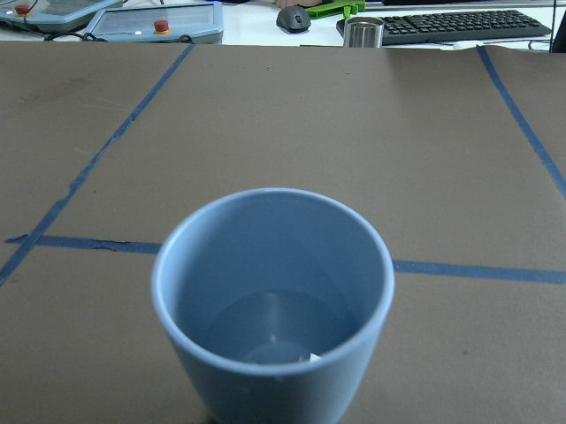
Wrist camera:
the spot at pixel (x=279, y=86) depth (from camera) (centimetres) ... 48
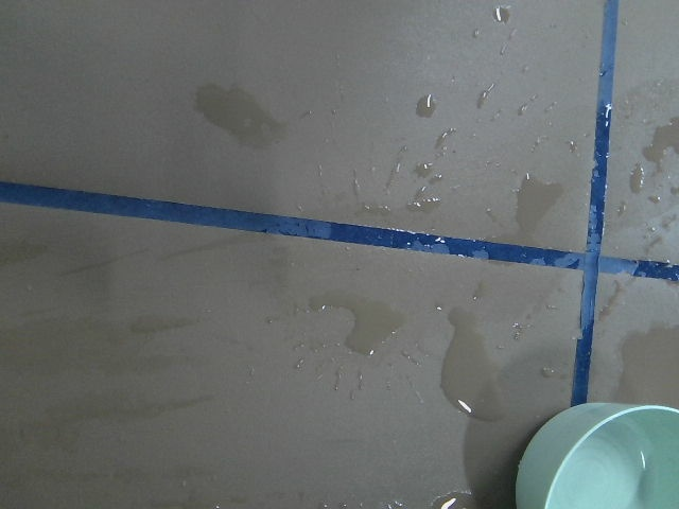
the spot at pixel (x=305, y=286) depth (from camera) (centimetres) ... 26
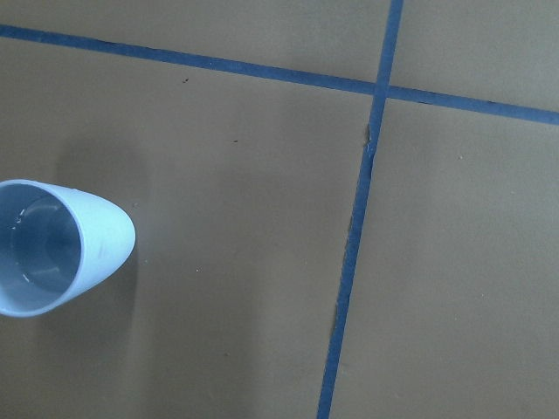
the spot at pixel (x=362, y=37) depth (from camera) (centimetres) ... 33
